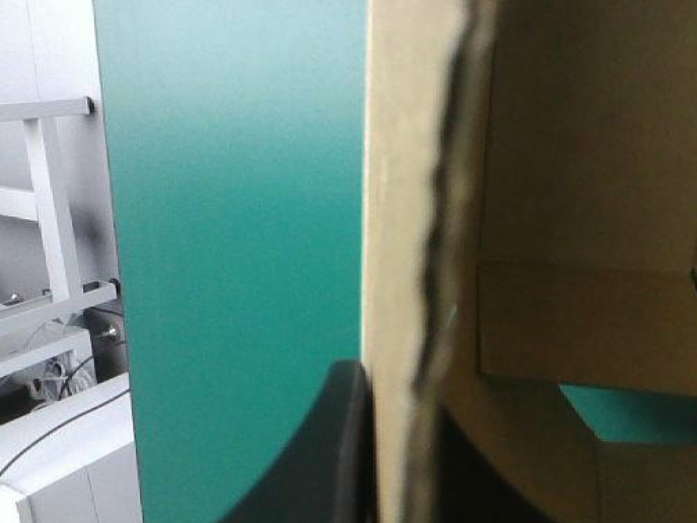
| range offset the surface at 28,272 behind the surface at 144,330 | 6.5ft |
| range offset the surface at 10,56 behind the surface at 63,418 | 1.4ft |
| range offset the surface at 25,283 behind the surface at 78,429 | 2.7ft |
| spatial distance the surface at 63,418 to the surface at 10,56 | 4.0ft |
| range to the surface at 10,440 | 5.8ft |
